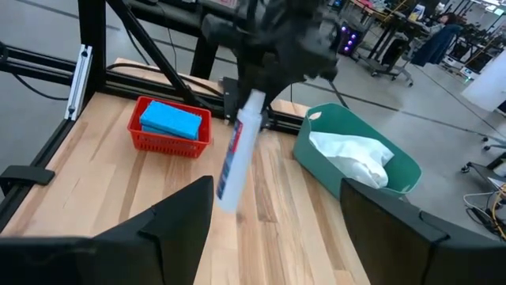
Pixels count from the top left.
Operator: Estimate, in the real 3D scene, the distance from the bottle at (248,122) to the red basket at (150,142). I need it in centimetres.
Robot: 24.0 centimetres
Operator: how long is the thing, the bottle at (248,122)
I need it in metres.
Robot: 0.180 metres
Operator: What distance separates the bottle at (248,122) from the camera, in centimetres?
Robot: 34.4 centimetres
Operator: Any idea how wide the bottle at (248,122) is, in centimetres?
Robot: 3.3 centimetres
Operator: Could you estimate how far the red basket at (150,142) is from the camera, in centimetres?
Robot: 48.9 centimetres
